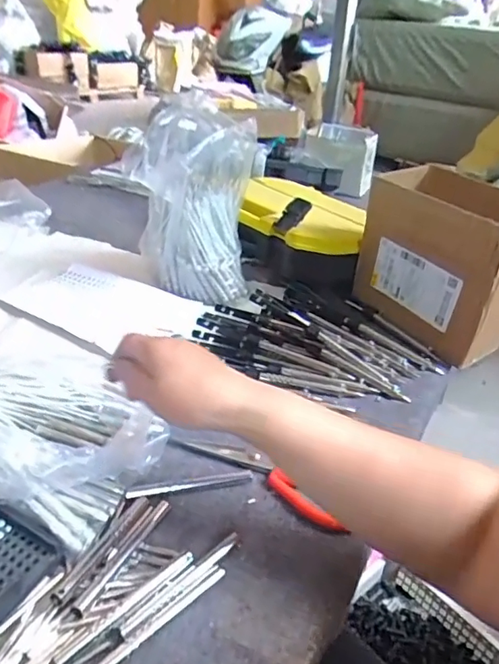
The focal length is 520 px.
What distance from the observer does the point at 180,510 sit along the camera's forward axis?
44.8cm

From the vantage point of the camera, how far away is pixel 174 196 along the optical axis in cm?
69.4

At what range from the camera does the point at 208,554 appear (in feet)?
1.33

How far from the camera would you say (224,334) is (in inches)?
25.20

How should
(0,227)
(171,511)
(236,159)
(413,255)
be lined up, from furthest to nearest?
(0,227) → (236,159) → (413,255) → (171,511)

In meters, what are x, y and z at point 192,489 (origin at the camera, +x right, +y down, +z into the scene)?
(-0.050, 0.139, 0.464)

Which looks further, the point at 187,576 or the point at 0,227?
the point at 0,227

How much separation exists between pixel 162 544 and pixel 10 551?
11.2 cm

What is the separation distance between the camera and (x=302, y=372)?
602mm

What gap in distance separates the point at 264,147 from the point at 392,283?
0.51 m

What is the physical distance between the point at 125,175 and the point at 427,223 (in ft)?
2.47

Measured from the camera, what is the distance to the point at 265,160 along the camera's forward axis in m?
1.06

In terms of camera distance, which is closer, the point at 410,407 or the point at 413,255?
the point at 410,407

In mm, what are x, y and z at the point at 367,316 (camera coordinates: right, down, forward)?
(163, -22, 724)

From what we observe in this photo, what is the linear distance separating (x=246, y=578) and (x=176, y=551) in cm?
5.9

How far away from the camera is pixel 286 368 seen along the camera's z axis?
0.61 meters

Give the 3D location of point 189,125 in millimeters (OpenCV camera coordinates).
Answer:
(-79, -272, 690)

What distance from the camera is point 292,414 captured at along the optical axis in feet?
1.21

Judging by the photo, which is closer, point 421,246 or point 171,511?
point 171,511

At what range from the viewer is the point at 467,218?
55.7 centimetres

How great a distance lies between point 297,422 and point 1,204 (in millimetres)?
792

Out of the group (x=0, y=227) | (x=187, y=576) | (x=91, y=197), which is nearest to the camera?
(x=187, y=576)

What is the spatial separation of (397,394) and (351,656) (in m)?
0.28
